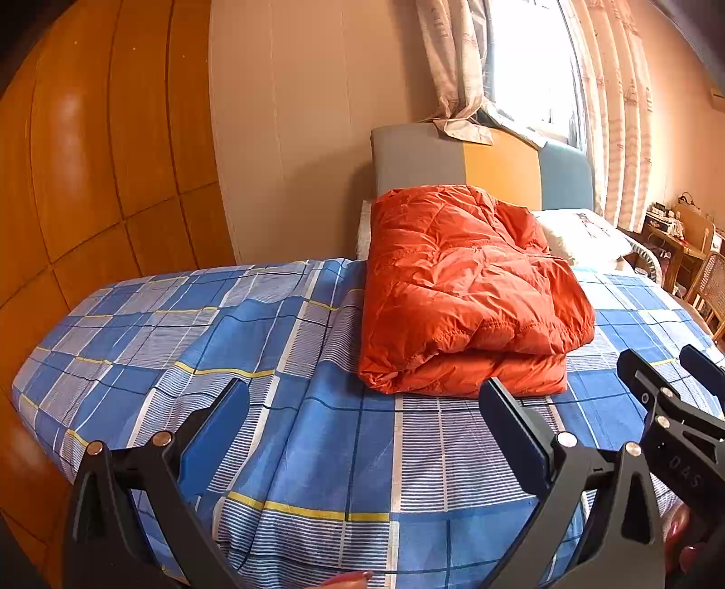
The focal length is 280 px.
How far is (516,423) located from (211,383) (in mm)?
321

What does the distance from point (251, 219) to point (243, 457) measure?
1314 mm

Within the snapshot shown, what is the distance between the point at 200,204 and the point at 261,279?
3.538 ft

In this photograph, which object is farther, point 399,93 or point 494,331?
point 399,93

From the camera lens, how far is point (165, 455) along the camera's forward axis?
0.056 metres

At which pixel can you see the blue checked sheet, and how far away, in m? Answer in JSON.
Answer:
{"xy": [291, 453], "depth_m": 0.219}

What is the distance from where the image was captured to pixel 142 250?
0.845 metres

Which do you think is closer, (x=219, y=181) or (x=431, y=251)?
(x=431, y=251)

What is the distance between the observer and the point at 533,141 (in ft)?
3.094

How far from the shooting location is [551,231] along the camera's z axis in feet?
2.405

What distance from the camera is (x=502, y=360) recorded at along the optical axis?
10.03 inches

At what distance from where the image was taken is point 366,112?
1.039 m

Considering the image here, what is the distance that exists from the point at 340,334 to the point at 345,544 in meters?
0.247

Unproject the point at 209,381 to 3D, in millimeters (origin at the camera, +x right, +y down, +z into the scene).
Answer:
(-185, 93, 296)

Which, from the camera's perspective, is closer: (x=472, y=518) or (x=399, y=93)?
(x=472, y=518)

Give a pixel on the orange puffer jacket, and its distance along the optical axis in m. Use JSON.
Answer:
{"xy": [467, 291], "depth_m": 0.250}

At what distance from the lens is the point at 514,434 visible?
76 millimetres

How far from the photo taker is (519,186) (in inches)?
40.23

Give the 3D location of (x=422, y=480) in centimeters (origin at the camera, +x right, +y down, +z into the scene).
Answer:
(5.1, 14.5, 19.6)
